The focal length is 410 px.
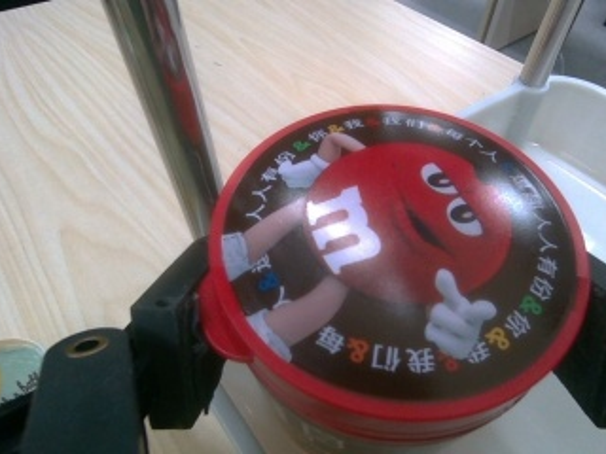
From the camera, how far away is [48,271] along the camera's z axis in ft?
0.699

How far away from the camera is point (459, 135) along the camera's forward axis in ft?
0.288

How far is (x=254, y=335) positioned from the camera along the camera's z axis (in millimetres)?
64

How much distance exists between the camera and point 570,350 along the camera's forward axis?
0.249 feet

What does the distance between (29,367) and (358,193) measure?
15.0cm

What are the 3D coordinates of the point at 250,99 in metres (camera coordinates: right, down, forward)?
(-0.037, -0.092, 0.302)

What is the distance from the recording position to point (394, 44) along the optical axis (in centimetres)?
35.3

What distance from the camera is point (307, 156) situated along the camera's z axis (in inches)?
3.32

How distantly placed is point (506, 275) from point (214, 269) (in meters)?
0.050

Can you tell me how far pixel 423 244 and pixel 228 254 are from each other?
0.112 feet

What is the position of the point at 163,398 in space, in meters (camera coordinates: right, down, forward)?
(-0.023, 0.029, 0.071)

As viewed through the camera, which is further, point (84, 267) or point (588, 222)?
point (84, 267)

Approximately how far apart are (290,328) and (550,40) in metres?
0.182

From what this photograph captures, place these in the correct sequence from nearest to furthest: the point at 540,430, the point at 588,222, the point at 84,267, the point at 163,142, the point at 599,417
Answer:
the point at 599,417 < the point at 163,142 < the point at 540,430 < the point at 588,222 < the point at 84,267

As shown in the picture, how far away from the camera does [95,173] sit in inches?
10.10

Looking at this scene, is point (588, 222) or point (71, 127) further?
point (71, 127)

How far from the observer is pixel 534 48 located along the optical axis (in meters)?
0.177

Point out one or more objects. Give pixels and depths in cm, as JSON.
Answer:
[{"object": "red candy tub", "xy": [394, 256], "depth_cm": 7.0}, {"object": "chrome post", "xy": [161, 104], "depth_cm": 8.2}]
